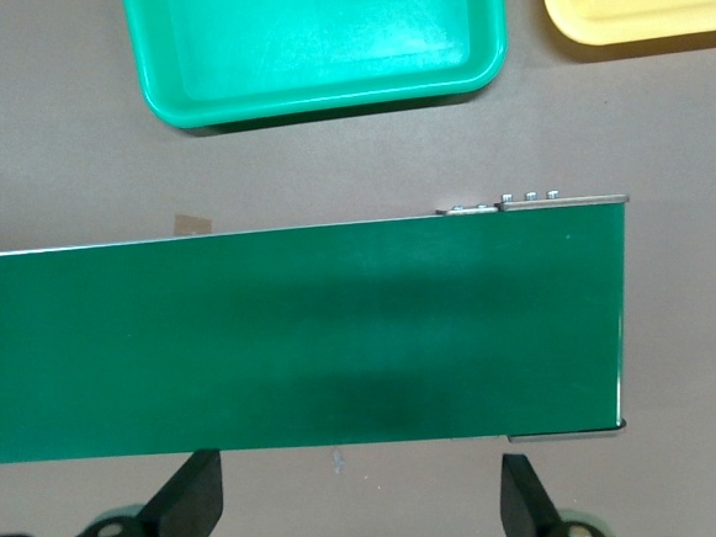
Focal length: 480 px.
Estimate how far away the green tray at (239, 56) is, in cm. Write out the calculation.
True size: about 24.9 cm
Edges: (137, 60), (502, 60)
Size in the image = 502 - 137 = 365 px
Distance from the camera = focal length * true size / size in the image = 480 * 24.9 / 365 = 32.7 cm
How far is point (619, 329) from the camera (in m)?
0.309
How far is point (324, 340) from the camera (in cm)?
31.2
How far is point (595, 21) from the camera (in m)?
0.317
